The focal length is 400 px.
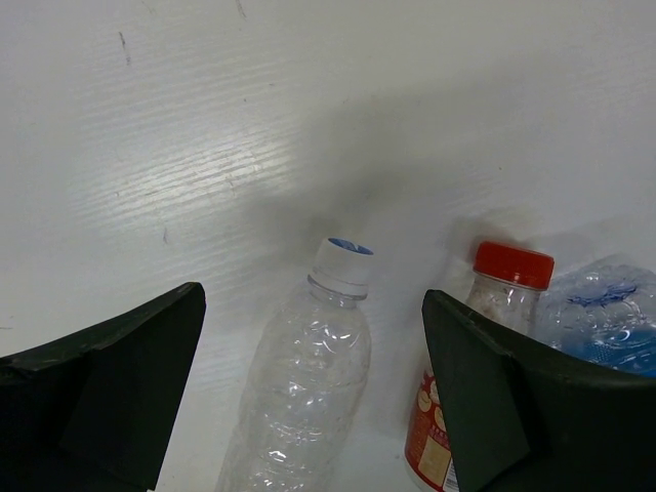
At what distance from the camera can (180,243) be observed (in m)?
0.23

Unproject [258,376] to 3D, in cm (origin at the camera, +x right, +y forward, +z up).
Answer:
(-4.4, 25.5, -8.1)

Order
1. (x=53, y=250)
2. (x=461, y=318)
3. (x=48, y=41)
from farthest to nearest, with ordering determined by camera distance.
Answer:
(x=53, y=250) → (x=48, y=41) → (x=461, y=318)

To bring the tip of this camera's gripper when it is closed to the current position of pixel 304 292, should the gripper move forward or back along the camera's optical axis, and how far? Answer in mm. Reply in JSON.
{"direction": "forward", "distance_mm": 95}

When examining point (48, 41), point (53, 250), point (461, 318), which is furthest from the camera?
point (53, 250)

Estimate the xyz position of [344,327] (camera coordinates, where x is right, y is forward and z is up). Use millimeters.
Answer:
(10, 250, -48)

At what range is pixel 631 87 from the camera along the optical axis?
22.5 cm

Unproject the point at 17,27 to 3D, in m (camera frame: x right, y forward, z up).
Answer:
(-0.160, 0.206, 0.115)

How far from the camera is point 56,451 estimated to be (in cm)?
7.1

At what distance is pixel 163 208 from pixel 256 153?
0.06 m

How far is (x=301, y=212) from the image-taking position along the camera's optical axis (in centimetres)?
23.4

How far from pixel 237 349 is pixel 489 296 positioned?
0.15 m

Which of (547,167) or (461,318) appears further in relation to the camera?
(547,167)

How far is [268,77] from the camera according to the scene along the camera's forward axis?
21.7 cm

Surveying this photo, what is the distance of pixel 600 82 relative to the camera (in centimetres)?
22.4

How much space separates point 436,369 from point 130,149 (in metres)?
0.20

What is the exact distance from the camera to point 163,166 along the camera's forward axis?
8.85 inches

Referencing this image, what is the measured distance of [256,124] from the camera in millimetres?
222

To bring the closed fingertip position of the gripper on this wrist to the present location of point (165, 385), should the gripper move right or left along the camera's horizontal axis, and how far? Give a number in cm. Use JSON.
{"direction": "left", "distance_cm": 4.1}

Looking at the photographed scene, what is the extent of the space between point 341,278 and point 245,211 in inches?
2.70

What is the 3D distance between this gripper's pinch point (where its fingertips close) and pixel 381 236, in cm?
10.0

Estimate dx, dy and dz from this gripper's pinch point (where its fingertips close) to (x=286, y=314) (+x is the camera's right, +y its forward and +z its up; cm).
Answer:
(-1.9, 9.8, -2.3)

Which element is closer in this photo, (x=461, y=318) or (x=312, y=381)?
(x=461, y=318)

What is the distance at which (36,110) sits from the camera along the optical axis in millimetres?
215

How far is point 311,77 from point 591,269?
0.21m

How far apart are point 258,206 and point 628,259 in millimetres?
231

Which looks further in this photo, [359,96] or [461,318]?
[359,96]
